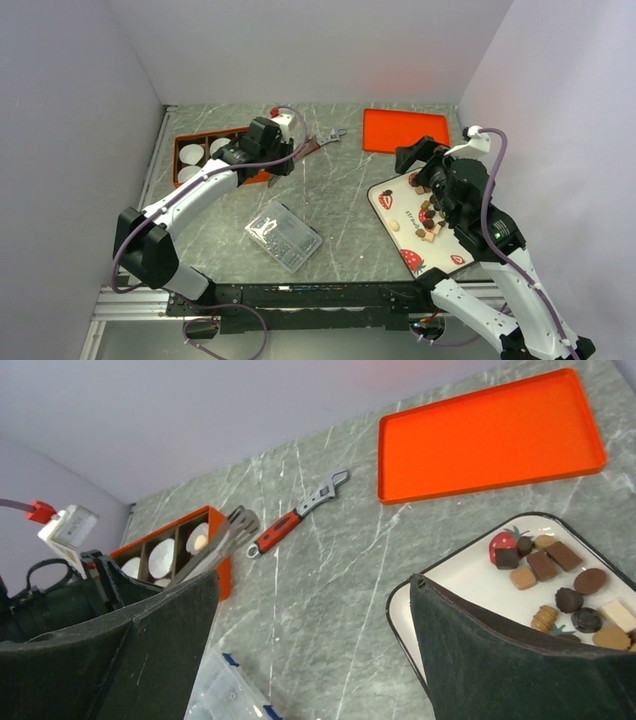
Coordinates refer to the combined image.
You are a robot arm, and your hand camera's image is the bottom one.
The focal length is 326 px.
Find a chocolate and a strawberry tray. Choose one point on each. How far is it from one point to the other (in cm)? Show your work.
Chocolate: pixel (541, 566), depth ~ 40.6 cm
Strawberry tray: pixel (464, 578), depth ~ 45.5 cm
Offset in the image plane ~ 7.9 cm
Depth offset = 45.5 - 40.6 = 4.9 cm
Total distance = sqrt(offset in the image plane**2 + depth offset**2) = sqrt(7.9**2 + 4.9**2) = 9.3 cm
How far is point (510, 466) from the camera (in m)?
0.498
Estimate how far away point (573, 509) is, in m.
0.436
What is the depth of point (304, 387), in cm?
64.1
